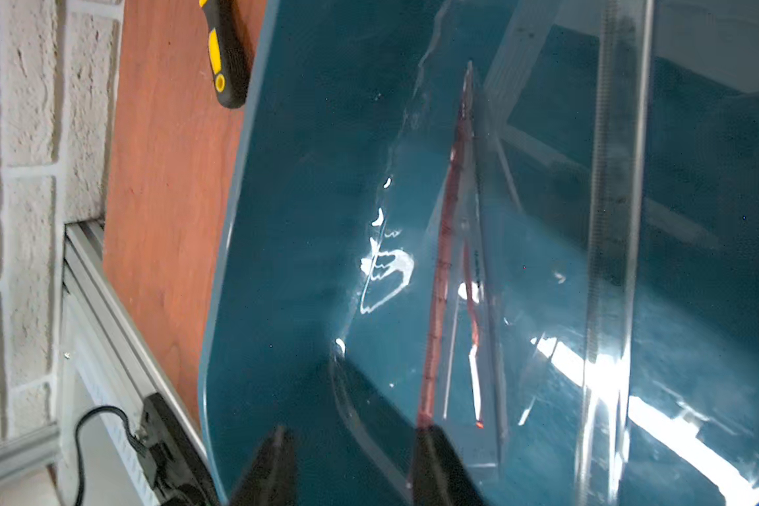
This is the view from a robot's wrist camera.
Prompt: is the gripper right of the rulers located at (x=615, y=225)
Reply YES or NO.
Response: NO

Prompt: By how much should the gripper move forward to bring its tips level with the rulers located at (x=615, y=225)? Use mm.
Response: 46 millimeters

